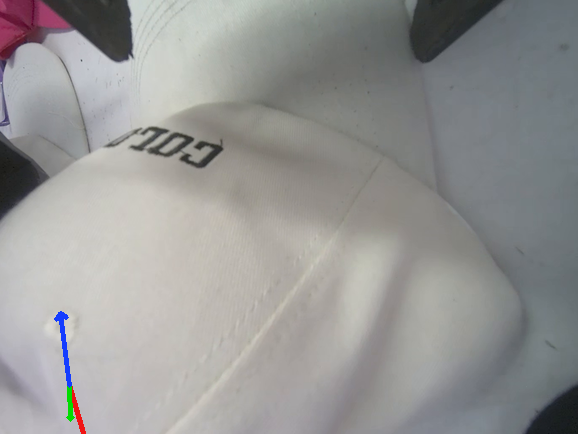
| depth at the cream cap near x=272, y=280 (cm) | 7.3 |
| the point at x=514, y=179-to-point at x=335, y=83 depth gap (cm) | 2.1 |
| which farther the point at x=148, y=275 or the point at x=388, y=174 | point at x=388, y=174 |
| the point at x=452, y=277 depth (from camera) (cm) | 8.9 |
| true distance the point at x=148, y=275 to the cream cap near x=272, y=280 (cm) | 3.1 |
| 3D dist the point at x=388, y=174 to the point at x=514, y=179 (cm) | 3.7 |
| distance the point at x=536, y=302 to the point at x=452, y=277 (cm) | 3.1 |
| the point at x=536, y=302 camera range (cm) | 9.5 |
